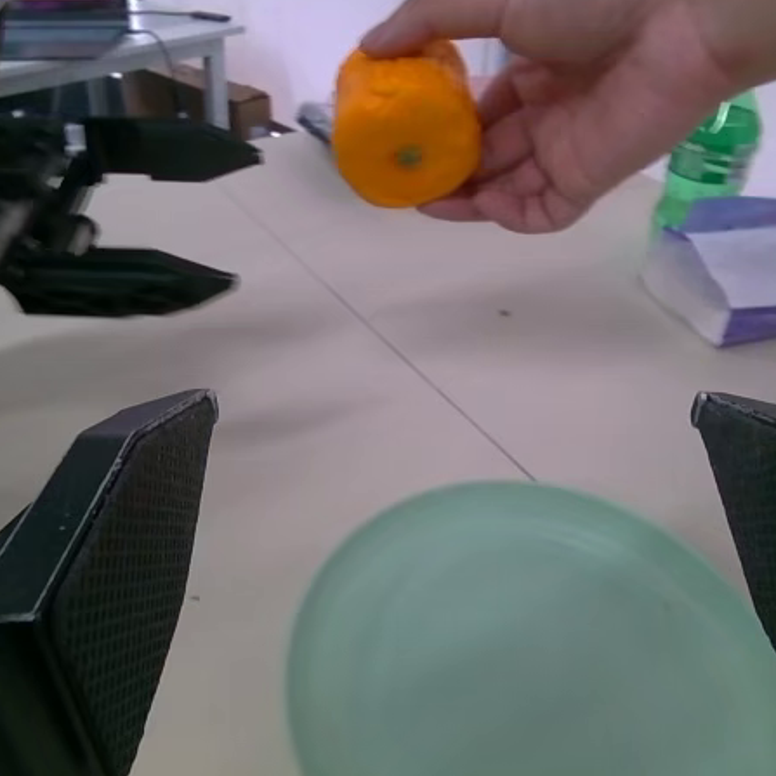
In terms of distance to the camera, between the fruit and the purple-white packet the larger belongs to the purple-white packet.
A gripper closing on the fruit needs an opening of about 58 mm.
